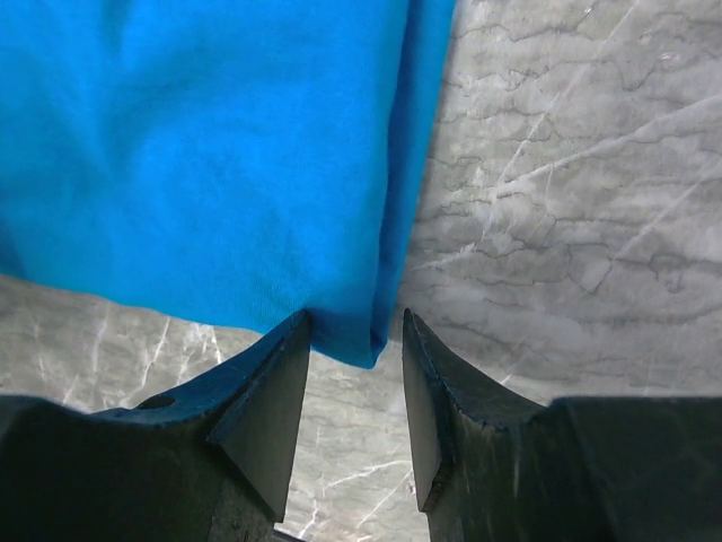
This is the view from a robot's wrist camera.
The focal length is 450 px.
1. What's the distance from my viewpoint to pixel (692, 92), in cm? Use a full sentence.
Seen from the camera, pixel (692, 92) lies at a depth of 10.4 cm.
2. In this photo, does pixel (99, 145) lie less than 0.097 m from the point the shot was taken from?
no
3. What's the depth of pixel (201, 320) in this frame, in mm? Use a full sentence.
Measured from the camera, pixel (201, 320) is 165 mm away.
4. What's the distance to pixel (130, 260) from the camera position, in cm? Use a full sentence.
From the viewpoint of this photo, pixel (130, 260) is 16.3 cm away.
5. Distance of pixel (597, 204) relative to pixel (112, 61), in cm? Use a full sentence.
The distance of pixel (112, 61) from pixel (597, 204) is about 14.2 cm.
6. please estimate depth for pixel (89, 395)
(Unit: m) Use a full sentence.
The z-distance from the camera to pixel (89, 395) is 0.243 m.
